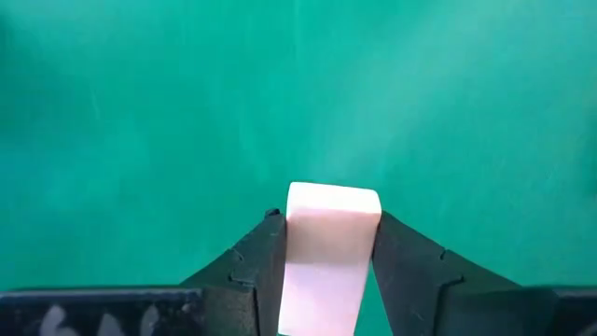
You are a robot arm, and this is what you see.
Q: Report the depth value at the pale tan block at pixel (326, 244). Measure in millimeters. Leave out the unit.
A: 100
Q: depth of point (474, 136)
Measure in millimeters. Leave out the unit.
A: 185
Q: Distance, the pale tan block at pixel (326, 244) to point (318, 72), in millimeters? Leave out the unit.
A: 110
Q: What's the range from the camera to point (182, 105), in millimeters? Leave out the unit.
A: 166
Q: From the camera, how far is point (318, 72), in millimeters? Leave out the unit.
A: 174
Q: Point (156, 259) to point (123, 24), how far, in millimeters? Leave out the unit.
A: 129
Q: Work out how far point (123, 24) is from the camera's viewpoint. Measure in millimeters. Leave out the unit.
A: 162
